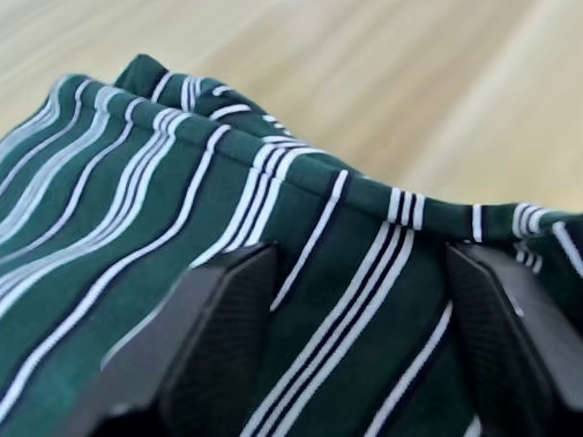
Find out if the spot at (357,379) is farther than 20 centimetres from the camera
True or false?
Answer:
False.
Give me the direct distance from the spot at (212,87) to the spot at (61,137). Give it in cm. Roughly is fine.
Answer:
7 centimetres.
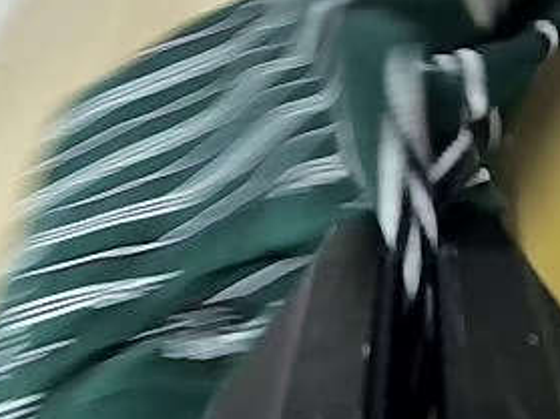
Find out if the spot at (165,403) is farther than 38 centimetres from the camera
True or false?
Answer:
False.
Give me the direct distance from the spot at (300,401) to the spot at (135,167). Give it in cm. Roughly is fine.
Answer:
21 centimetres.
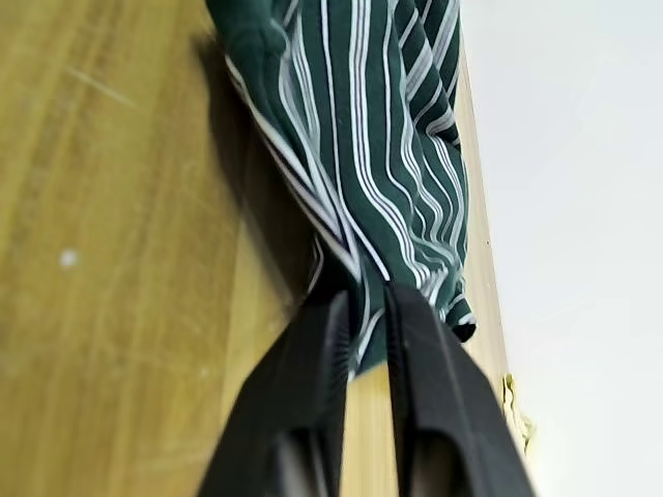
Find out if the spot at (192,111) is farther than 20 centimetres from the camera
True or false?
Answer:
False.
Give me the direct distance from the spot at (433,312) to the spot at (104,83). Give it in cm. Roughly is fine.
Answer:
11 centimetres.
